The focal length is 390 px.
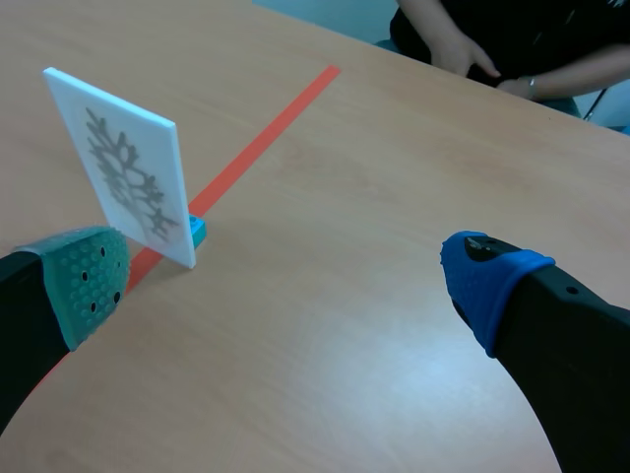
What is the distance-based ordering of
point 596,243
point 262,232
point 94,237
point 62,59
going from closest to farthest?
point 94,237, point 262,232, point 596,243, point 62,59

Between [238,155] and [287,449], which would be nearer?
[287,449]

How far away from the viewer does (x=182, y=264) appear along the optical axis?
1.104 ft

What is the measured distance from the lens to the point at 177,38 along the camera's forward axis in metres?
0.552

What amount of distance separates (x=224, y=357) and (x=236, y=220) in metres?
0.133

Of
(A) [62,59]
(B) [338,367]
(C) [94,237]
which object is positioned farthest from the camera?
(A) [62,59]

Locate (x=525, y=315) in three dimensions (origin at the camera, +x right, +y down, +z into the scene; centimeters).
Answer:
(4.5, 1.8, 8.4)

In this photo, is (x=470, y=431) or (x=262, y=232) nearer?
(x=470, y=431)

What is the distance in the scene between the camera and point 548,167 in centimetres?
47.3

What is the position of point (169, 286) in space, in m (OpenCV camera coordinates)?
(-0.127, 0.043, 0.323)

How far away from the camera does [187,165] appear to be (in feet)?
1.334

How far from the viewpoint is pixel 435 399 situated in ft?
0.962

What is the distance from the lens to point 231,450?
258 mm

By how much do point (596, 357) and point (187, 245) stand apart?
28.8 centimetres

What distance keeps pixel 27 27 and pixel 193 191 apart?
39.5cm

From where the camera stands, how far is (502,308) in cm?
8.9

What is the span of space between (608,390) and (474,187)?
0.402 m

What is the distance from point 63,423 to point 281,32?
1.864 ft

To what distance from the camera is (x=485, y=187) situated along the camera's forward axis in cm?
43.9

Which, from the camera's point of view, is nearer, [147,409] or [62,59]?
[147,409]

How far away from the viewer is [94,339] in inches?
11.40

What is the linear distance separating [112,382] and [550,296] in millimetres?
294

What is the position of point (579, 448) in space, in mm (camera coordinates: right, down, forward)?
(48, 40, 71)
